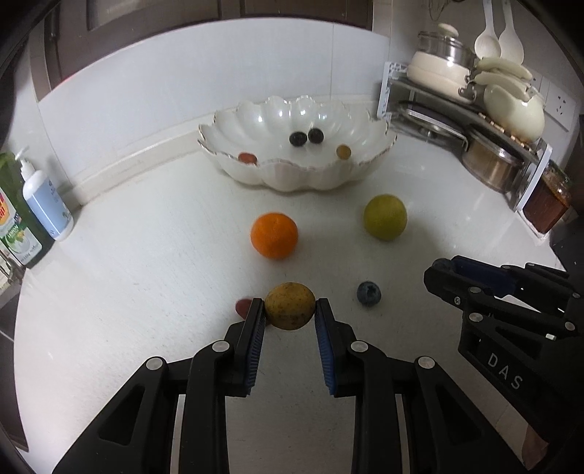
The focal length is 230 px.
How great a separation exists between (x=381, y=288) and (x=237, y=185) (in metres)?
0.23

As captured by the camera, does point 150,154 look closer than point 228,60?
No

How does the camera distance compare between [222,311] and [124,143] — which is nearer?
[222,311]

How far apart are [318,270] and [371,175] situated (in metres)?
0.19

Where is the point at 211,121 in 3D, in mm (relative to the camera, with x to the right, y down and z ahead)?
(-148, -237, 357)

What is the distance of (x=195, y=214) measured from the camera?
0.26 m

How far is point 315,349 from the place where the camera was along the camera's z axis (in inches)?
6.47

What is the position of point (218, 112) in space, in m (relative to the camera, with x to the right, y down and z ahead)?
(-0.121, -0.226, 0.314)

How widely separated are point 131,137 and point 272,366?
1.393ft

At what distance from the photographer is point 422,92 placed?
0.32 m

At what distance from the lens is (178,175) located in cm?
32.6

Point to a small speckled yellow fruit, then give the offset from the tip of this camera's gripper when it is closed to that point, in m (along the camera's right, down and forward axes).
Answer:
[289, 305], offset (0.000, -0.006, -0.024)

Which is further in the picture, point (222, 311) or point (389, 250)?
point (389, 250)

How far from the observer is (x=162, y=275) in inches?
8.16

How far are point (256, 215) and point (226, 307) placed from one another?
4.57 inches

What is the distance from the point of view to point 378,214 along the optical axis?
8.36 inches

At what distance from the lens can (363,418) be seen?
4.4 cm

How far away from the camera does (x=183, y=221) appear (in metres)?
0.26
